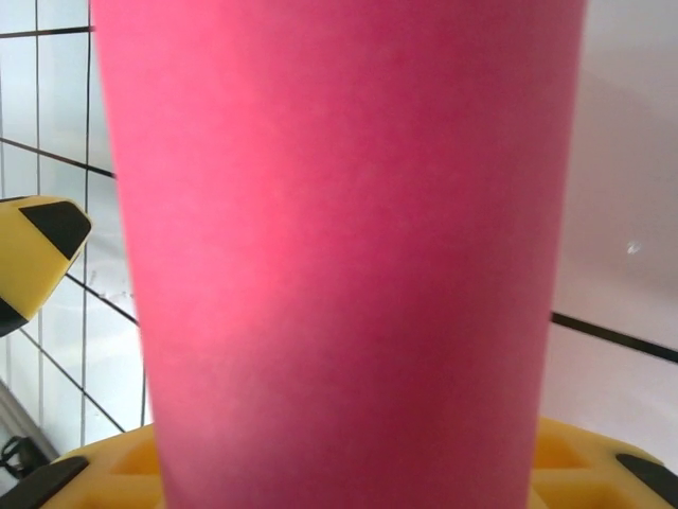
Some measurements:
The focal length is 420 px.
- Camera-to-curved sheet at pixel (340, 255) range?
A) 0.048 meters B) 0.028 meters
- A
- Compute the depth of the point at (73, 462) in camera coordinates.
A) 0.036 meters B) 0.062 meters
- B
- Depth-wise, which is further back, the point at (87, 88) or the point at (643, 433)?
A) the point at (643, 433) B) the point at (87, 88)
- B
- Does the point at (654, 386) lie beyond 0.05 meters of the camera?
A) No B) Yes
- B
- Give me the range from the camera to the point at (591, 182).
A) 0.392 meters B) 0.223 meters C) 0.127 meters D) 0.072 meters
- C
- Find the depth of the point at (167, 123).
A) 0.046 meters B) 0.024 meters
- A
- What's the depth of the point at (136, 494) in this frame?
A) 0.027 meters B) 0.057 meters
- B
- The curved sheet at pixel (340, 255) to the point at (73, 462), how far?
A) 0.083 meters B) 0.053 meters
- B
